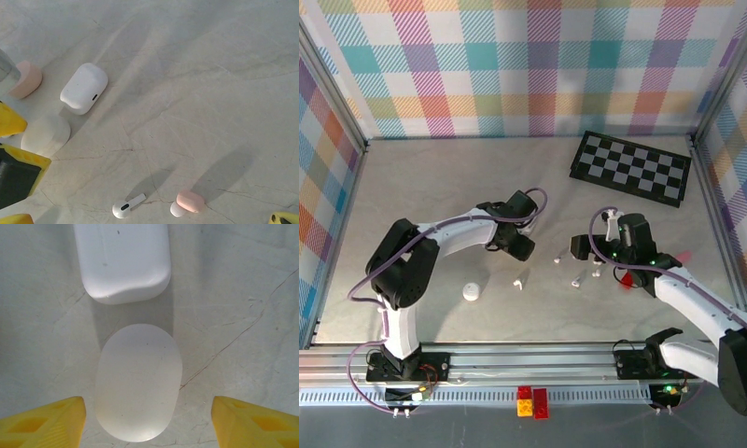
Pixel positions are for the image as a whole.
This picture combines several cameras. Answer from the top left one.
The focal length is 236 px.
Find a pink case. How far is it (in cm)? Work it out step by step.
Position in the image: (25, 79)
Edge pixels: (22, 98), (31, 62)
Apparent size = sqrt((31 - 22)**2 + (98 - 62)**2) = 37 px
Physical size ~ 5.1 cm
Distance from the camera = focal length * physical size / apparent size = 236 * 5.1 / 37 = 32.5 cm
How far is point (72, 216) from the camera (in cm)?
23.7
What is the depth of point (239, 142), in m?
0.19
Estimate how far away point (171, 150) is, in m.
0.21
